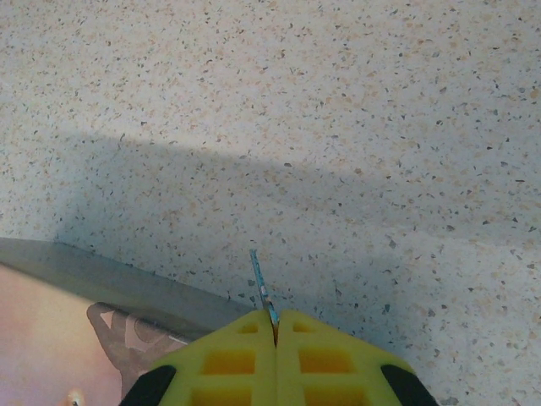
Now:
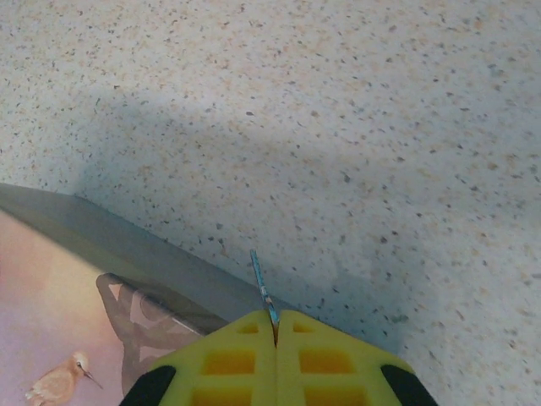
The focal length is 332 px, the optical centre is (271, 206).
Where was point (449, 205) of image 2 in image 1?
[503, 282]
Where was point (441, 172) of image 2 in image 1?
[495, 246]
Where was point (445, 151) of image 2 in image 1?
[499, 224]
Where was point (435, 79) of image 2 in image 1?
[489, 147]
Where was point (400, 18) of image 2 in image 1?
[451, 80]
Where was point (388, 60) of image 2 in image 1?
[438, 122]
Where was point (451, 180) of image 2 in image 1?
[506, 255]
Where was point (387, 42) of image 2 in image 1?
[437, 104]
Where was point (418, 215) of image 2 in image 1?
[470, 289]
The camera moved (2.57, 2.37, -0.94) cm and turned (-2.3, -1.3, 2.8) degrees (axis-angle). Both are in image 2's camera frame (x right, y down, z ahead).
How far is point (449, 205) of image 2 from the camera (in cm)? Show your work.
Match in image 1: (503, 282)
Lens distortion: small
Without the rotation = (503, 282) rotated by (2.3, 1.3, -2.8) degrees = (516, 258)
Shift in x = 516 - 449 = 67 px
Pixels from centre = 516 - 271 = 245 px
Depth = (focal length * move right - pixels from centre * move ahead) / shift = (332 * 2.57 - 245 * (-0.94)) / 67 = (853.24 - (-230.3)) / 67 = 1083.54 / 67 = 16.2 cm
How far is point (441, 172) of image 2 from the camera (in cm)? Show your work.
Match in image 1: (495, 246)
Lens distortion: small
Without the rotation = (495, 246) rotated by (2.3, 1.3, -2.8) degrees = (507, 222)
Shift in x = 507 - 441 = 66 px
Pixels from centre = 507 - 271 = 236 px
Depth = (focal length * move right - pixels from centre * move ahead) / shift = (332 * 2.57 - 236 * (-0.94)) / 66 = (853.24 - (-221.84)) / 66 = 1075.08 / 66 = 16.3 cm
